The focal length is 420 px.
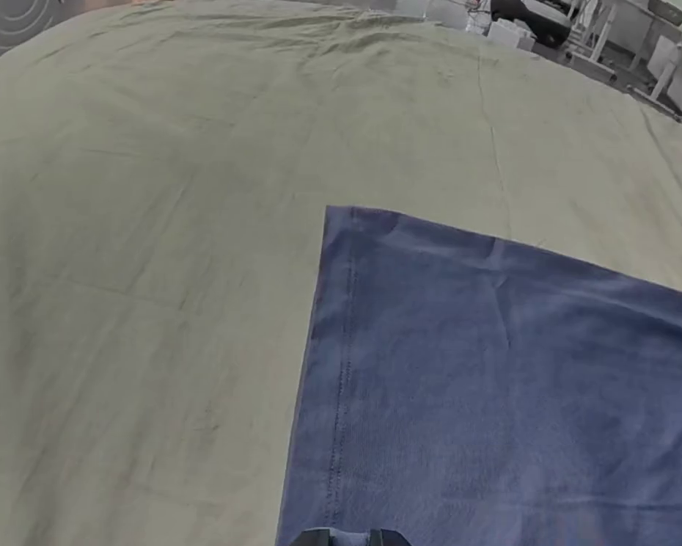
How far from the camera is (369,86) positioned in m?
0.41

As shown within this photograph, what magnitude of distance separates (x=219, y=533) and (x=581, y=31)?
471.1 cm

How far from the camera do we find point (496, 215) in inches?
10.82

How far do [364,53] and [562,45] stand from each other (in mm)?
3639

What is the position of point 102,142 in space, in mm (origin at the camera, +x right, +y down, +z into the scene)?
(-192, -115, 301)

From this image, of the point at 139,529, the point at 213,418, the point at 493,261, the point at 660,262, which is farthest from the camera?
the point at 660,262

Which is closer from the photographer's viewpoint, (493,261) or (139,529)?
(139,529)

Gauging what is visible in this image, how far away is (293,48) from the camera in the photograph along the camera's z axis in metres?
0.48

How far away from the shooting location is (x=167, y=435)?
0.488ft

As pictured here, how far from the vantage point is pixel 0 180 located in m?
0.26

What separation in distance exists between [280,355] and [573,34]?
454.2 centimetres

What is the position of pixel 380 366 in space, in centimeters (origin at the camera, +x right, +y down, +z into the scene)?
(1.7, 4.0, 17.4)

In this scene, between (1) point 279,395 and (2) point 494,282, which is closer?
(1) point 279,395

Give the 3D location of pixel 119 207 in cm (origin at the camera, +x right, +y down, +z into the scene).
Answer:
(-13.9, -4.6, 24.3)

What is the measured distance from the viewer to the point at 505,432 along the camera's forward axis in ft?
0.51

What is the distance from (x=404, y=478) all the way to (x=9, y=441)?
171 millimetres

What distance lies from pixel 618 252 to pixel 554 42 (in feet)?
12.43

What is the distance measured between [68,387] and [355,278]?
0.486 feet

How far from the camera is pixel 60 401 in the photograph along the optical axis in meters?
0.15

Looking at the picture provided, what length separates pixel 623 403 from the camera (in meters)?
0.17

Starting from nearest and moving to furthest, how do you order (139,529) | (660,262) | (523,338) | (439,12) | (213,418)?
(139,529)
(213,418)
(523,338)
(660,262)
(439,12)

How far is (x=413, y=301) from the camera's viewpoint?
20.1cm

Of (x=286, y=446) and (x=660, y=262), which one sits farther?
(x=660, y=262)
